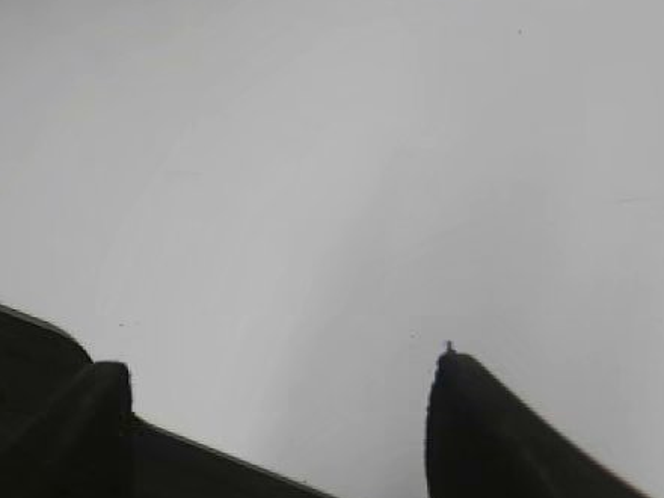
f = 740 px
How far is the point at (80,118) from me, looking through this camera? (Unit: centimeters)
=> roughly 35.8 centimeters
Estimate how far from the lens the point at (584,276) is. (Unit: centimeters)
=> roughly 33.5 centimeters
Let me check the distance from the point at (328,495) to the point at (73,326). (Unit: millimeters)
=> roughly 130 millimeters
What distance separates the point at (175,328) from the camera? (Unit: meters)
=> roughly 0.317 meters
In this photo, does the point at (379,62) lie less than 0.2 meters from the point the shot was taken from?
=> no
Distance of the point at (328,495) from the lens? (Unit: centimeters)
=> roughly 29.5 centimeters
